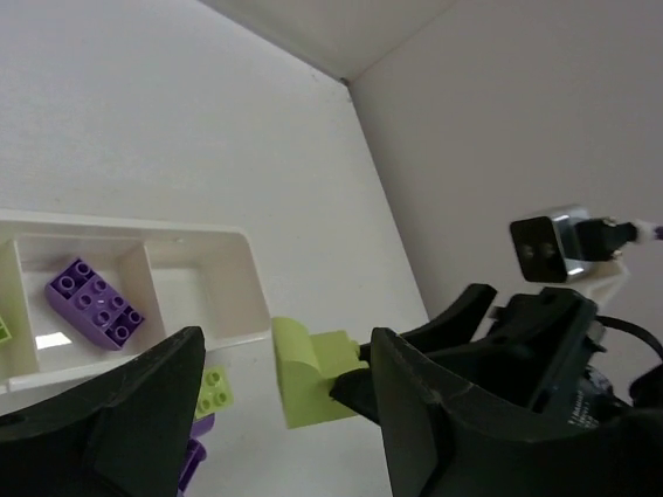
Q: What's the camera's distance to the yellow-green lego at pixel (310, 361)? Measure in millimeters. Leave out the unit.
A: 207
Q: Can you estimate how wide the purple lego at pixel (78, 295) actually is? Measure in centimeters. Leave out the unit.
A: 3.6
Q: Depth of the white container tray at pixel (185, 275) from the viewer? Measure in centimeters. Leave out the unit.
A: 39.9
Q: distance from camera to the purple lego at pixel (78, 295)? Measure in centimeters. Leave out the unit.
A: 30.0
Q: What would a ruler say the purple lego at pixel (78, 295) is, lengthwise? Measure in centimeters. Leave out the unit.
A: 6.1
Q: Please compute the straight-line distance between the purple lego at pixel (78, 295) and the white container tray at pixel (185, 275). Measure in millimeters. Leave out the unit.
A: 110
